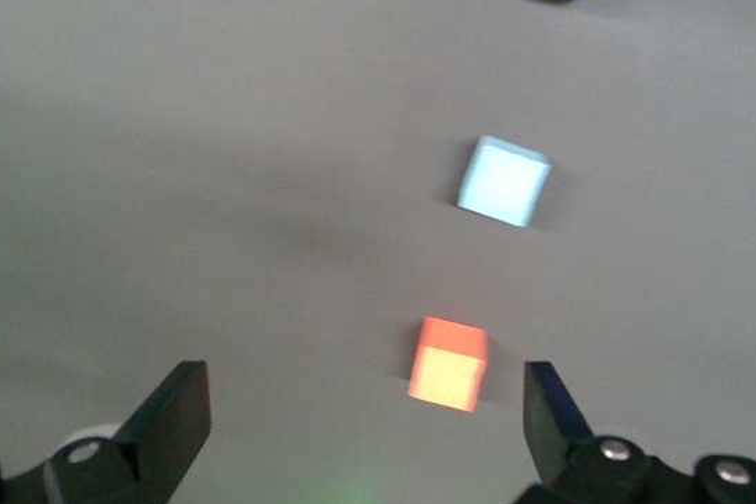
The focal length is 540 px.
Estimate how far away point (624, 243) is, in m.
0.544
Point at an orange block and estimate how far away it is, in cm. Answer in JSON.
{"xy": [450, 356], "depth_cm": 53.8}
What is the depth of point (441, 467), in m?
0.641
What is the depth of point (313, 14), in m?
0.533
